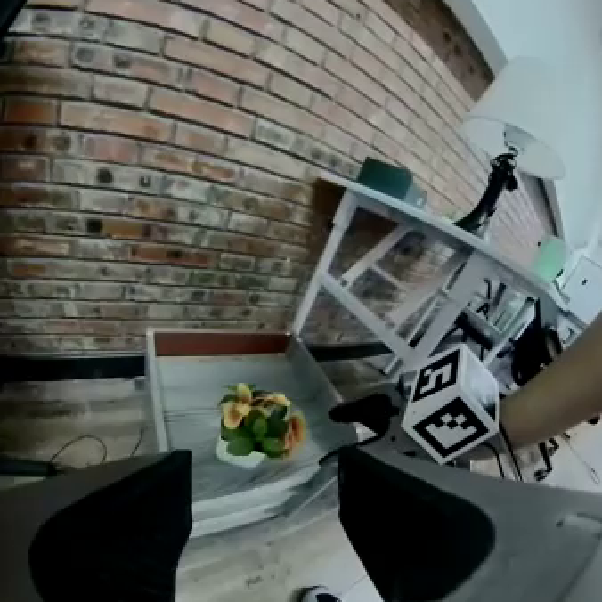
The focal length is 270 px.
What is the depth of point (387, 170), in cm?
61.7
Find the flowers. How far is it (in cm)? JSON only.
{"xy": [259, 421], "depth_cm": 29.6}
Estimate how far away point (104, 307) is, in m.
0.672
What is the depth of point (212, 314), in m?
0.851
